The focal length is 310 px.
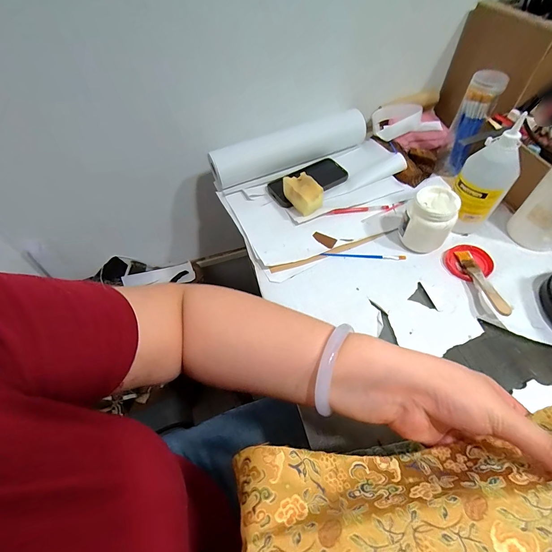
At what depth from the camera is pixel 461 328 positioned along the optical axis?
45.6 centimetres

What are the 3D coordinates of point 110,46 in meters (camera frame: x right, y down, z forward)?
(-0.141, -0.196, 0.262)

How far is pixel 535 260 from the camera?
1.712ft

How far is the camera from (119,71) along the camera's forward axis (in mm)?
324

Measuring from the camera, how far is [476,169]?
48.3 cm

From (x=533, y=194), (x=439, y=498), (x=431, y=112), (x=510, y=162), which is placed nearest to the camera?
(x=439, y=498)

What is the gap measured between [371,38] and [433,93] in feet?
0.80

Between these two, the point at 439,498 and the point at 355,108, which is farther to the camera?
the point at 355,108

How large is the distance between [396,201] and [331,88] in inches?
10.10

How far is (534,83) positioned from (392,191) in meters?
0.31

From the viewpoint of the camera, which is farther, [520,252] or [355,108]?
[355,108]

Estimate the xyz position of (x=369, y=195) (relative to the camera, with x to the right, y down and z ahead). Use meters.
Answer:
(0.188, -0.161, 0.617)

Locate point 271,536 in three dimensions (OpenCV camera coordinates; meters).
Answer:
(-0.003, 0.169, 0.199)

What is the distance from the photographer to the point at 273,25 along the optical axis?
14.57 inches

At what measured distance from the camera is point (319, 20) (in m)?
0.45

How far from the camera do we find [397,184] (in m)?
0.62

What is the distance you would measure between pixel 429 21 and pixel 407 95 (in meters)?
0.13

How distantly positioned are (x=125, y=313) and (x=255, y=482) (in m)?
0.18

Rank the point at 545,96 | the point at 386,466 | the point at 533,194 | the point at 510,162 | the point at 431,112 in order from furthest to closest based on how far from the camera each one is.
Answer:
the point at 431,112 → the point at 545,96 → the point at 533,194 → the point at 510,162 → the point at 386,466

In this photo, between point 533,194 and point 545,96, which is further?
point 545,96

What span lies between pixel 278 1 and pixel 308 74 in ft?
0.67

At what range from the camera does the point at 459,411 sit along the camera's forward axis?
23.0 cm

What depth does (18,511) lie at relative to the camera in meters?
0.15
